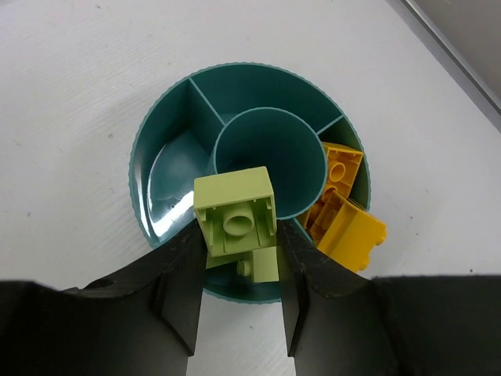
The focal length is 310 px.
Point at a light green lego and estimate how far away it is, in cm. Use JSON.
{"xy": [233, 204], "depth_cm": 13.0}
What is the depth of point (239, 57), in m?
0.304
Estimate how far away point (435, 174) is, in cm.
33.4
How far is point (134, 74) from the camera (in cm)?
27.5
